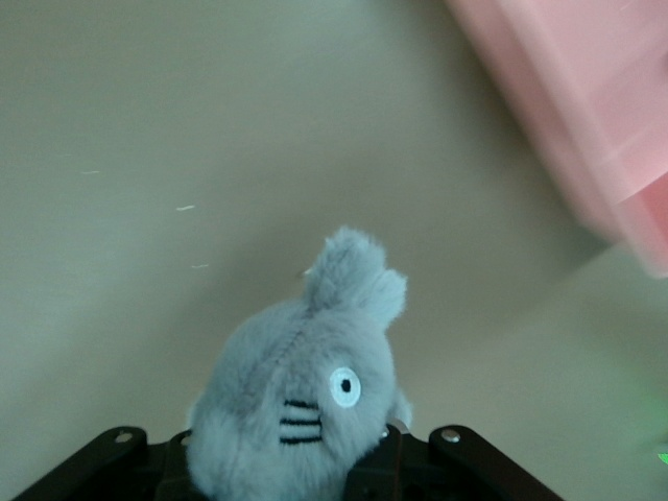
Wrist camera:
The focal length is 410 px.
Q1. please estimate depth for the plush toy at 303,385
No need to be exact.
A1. Somewhere near 4 inches.

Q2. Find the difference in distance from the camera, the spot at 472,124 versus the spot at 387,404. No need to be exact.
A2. Approximately 9 inches.

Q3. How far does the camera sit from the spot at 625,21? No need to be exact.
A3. The spot at 625,21 sits about 13 inches away.

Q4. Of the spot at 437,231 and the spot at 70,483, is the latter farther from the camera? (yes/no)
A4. no

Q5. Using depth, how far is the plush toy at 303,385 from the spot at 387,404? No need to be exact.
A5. I'd say 1 inch.

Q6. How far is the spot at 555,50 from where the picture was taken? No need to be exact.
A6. Roughly 13 inches from the viewpoint.

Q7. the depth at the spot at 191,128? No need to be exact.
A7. I'd say 14 inches.

